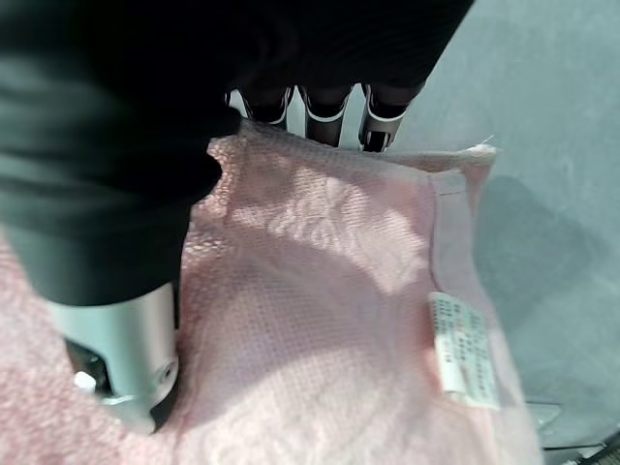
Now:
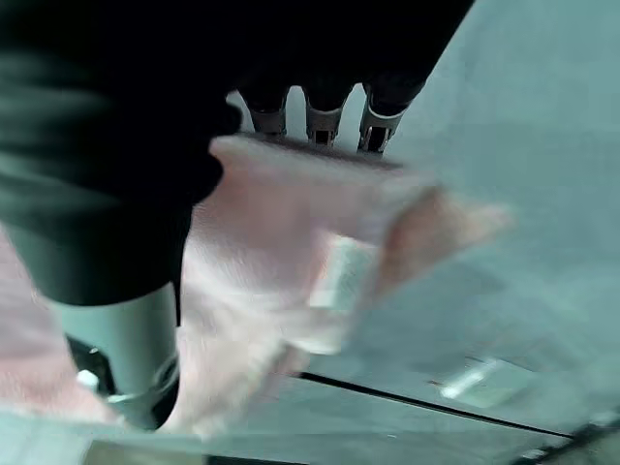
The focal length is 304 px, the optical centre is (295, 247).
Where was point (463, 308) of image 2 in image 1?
hidden
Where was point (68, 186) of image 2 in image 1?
on the gripper
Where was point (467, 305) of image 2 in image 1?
hidden
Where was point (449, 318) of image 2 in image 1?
hidden
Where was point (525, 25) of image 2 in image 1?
[504, 115]
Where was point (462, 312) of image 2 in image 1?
hidden
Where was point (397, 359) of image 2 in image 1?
hidden
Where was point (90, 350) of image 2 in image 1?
on the gripper
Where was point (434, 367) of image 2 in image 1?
hidden
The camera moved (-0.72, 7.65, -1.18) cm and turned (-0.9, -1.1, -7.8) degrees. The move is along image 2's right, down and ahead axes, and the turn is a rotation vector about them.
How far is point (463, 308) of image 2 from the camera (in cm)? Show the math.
Match in image 1: hidden, so can't triangulate
Depth by eye ≈ 34.6 cm
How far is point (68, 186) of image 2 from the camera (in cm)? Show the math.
Match in image 1: it moves with the camera, so can't triangulate
Depth by eye ≈ 5.7 cm
